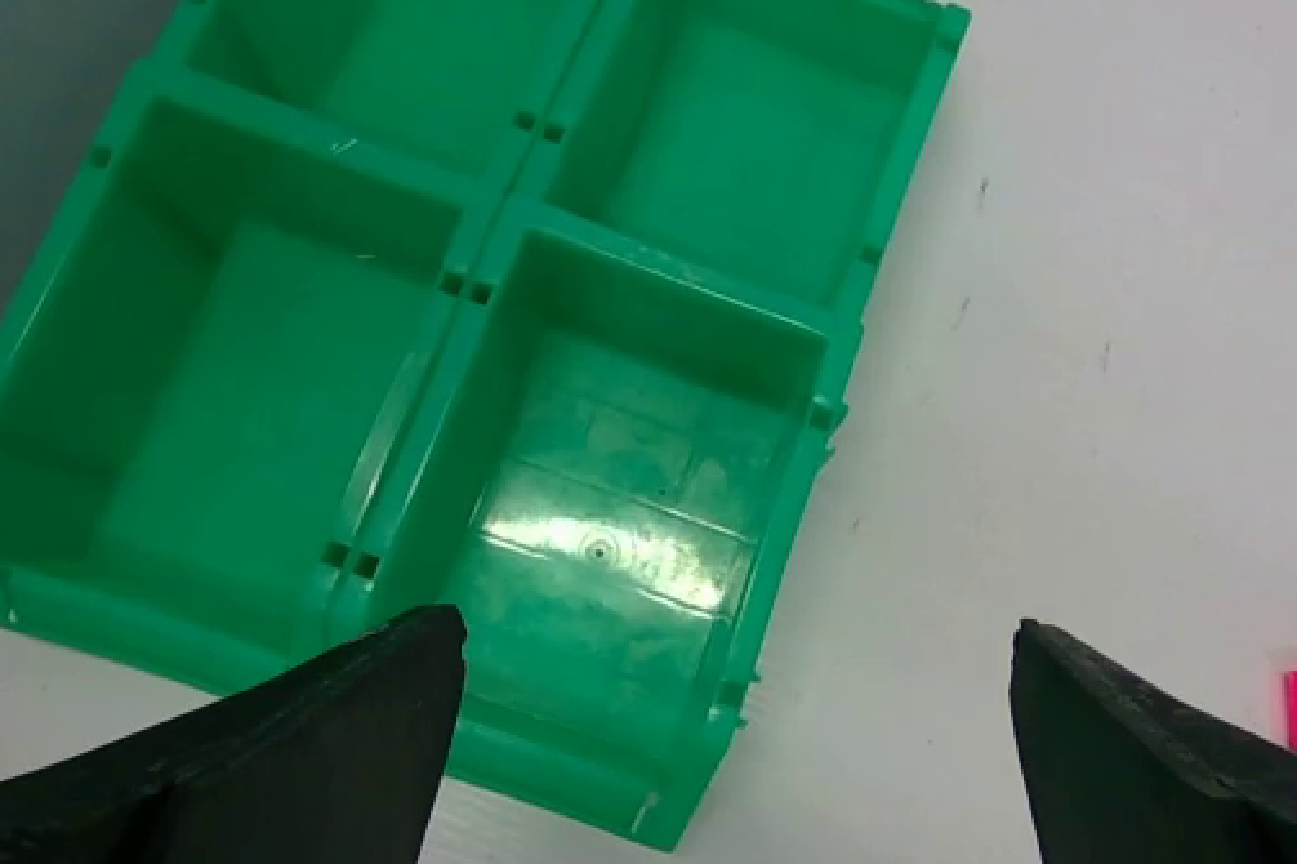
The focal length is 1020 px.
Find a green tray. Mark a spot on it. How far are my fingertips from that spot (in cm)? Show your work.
Where the fingertips would meet: pixel (729, 638), depth ≈ 14.9 cm
Green tray: pixel (452, 272), depth ≈ 30.8 cm
Ahead = object depth − fingertip depth = 30.8 − 14.9 = 15.9 cm
Right of the fingertips ≈ -9.1 cm
Down from the fingertips ≈ -9.4 cm
Distance = √(ahead² + right² + down²) = √(15.9² + (-9.1)² + (-9.4)²) = 20.6 cm
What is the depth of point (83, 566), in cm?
34.2
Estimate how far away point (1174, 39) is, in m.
0.465
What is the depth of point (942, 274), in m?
0.425
